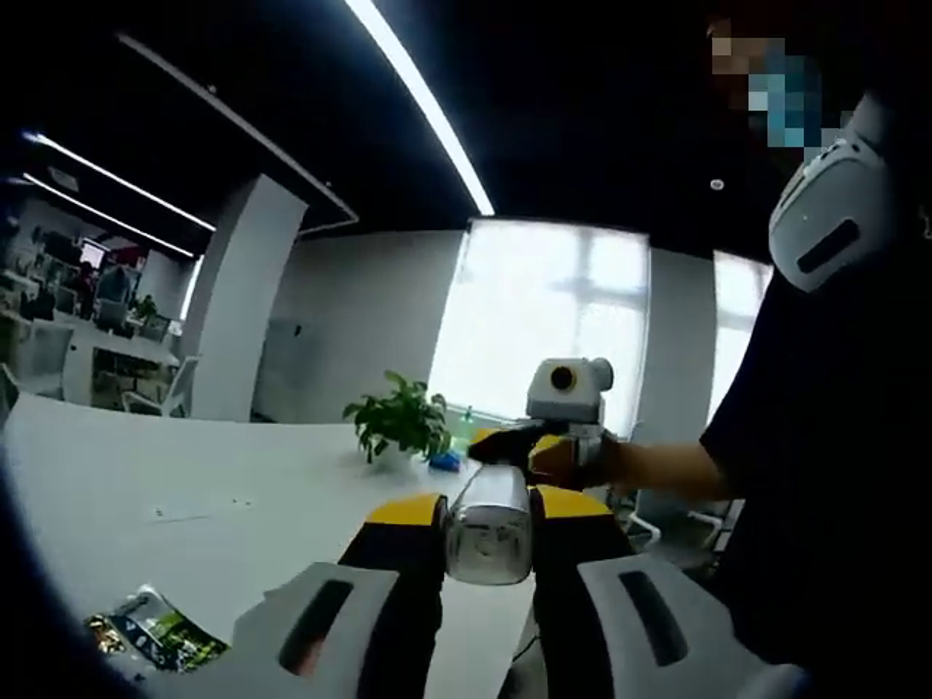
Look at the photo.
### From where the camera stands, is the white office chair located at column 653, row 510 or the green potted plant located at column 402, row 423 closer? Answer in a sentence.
Pretty sure it's the green potted plant.

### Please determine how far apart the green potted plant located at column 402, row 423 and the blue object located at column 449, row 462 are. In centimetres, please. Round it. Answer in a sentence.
It comes to 34 cm.

